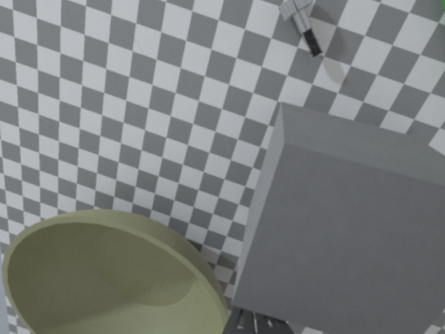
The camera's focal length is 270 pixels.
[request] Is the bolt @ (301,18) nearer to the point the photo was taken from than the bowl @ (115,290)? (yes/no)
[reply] yes
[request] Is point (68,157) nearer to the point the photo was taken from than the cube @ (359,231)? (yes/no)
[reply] no
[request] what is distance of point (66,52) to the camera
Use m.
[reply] 0.13 m
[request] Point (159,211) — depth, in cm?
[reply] 16 cm
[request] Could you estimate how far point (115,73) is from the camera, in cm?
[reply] 13 cm
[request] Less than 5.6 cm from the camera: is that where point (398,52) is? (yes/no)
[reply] no
